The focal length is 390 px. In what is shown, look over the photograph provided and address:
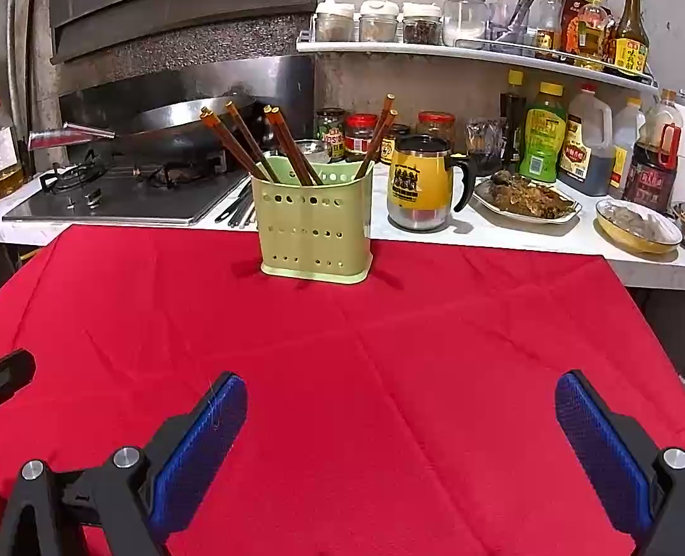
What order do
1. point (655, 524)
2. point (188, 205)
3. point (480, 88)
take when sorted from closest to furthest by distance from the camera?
1. point (655, 524)
2. point (188, 205)
3. point (480, 88)

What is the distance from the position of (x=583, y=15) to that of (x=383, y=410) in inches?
33.78

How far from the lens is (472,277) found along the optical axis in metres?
0.48

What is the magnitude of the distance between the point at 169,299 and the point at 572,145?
2.803 feet

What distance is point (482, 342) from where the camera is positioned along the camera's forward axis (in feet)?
1.25

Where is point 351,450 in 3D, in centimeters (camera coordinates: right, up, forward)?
(0.4, -13.8, 28.9)

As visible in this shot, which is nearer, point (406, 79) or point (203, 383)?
point (203, 383)

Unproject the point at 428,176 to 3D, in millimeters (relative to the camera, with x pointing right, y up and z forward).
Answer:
(122, 147, 534)

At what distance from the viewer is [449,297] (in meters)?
0.45

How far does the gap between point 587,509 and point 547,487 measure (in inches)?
1.58

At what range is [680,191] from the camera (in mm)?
583

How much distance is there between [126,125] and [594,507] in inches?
42.14

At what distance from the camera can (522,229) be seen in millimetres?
597

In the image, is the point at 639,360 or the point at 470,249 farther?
the point at 470,249

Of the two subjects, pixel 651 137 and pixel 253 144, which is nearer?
pixel 253 144

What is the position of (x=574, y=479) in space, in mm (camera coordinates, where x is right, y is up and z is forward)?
(179, -166, 239)

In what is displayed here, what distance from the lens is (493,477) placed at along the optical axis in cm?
25.5

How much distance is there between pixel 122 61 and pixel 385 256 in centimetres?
99.5

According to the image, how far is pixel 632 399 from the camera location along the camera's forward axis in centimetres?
29.0

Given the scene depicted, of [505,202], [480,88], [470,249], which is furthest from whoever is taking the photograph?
[480,88]

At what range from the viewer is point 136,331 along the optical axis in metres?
0.41

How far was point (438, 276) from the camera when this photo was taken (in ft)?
1.59

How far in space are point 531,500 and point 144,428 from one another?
329 mm
